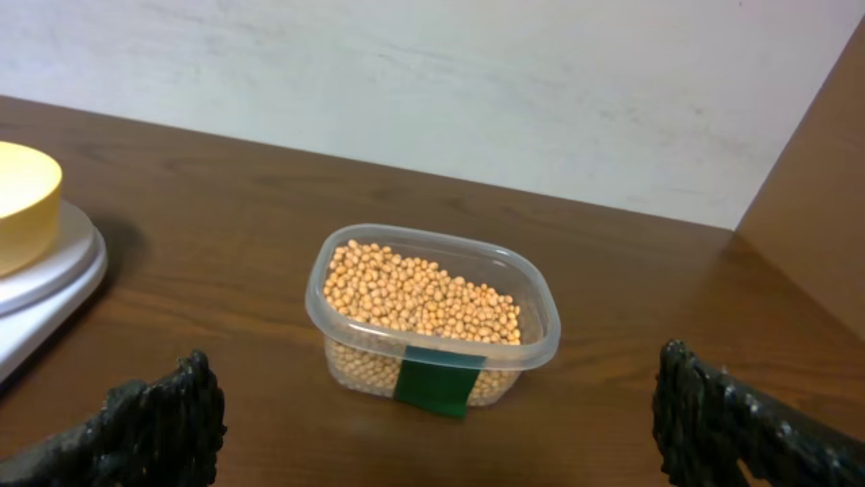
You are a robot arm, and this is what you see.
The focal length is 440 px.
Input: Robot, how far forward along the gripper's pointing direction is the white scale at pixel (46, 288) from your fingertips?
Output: 15.5 centimetres.
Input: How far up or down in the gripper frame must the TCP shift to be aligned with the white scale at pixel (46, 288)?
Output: 6.5 centimetres down.
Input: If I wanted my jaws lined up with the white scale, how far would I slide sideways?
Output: 23.4 centimetres left.
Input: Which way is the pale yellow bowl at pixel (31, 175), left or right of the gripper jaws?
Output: Left.
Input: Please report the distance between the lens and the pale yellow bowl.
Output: 28.2 centimetres.
